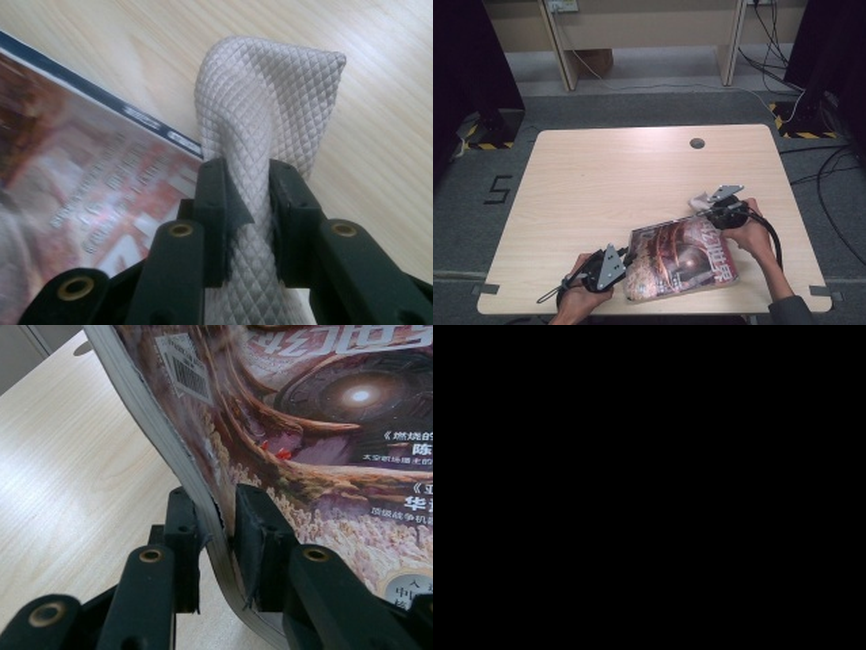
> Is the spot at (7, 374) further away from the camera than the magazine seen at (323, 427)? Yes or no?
Yes.
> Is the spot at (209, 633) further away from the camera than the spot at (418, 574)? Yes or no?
Yes.
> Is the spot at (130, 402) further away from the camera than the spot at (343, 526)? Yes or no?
No.
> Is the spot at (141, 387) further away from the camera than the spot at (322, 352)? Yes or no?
No.
